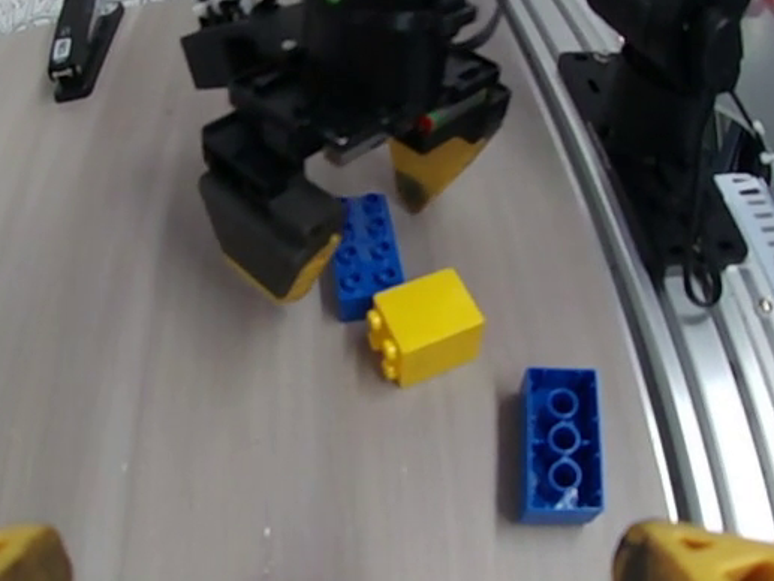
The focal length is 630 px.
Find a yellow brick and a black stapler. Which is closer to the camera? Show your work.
Yellow brick: at (425, 327), depth ≈ 25.7 cm
Black stapler: at (77, 20), depth ≈ 43.4 cm
Comparison: 25.7 < 43.4
Answer: yellow brick
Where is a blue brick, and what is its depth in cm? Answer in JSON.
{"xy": [366, 255], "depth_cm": 29.8}
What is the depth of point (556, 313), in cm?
29.1
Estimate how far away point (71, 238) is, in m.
0.346
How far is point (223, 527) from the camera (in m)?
0.239
